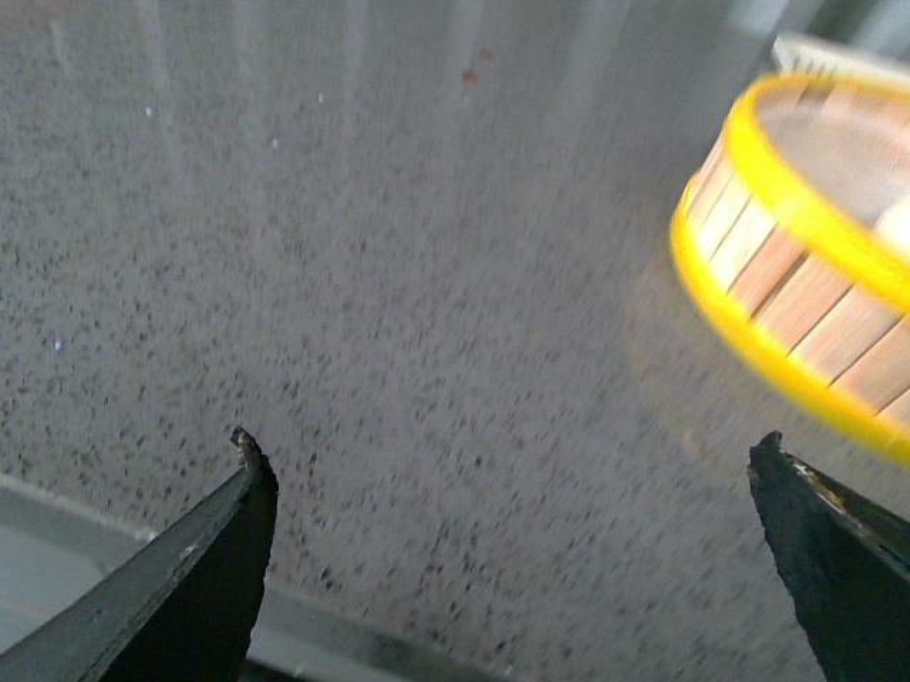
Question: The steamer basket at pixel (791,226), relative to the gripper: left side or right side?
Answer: Right

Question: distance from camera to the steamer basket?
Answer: Roughly 22.0cm

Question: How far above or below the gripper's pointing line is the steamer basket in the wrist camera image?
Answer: Up by 0.1cm

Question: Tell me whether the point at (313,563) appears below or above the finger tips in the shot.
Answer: Below

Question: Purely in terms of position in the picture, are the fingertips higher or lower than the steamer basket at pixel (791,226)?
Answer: Lower

